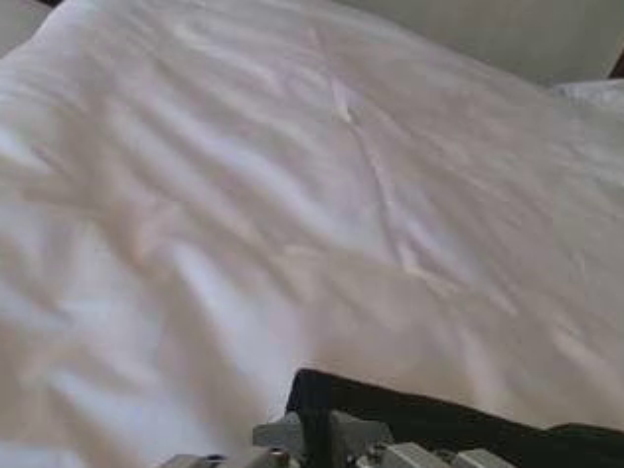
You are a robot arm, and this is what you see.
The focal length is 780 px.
In the comparison between the spot at column 484, row 0 and the spot at column 553, row 208, the closer to the camera is the spot at column 553, row 208.
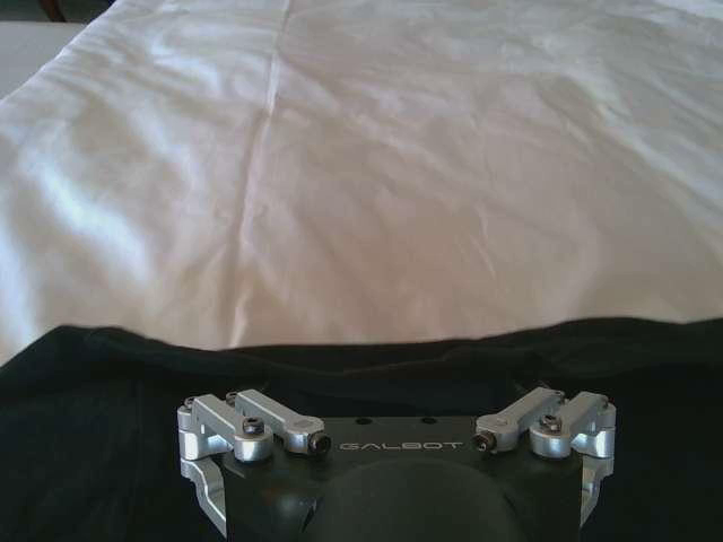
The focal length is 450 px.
In the comparison between the spot at column 9, row 112 and the spot at column 170, row 282, the closer to the camera is the spot at column 170, row 282.
